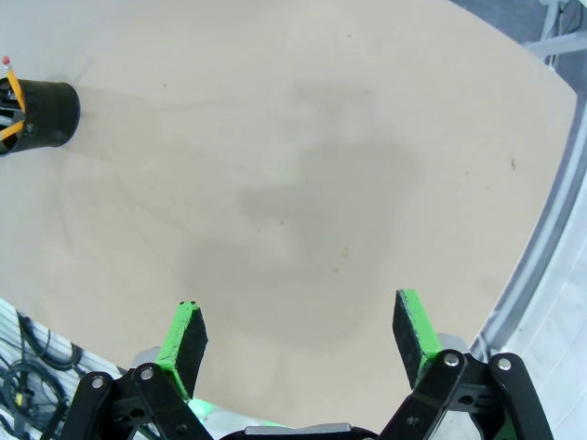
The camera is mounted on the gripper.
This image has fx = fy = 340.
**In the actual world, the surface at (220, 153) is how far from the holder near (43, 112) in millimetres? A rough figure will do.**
197

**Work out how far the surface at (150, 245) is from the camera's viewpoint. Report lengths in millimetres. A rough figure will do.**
364

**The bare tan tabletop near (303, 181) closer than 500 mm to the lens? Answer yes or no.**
Yes

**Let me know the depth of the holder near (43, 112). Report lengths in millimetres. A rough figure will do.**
262

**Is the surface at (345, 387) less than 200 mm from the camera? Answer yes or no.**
No

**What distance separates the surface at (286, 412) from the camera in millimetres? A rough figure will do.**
422

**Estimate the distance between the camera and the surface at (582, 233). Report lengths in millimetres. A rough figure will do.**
969

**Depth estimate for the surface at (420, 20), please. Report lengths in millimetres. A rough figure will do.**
299

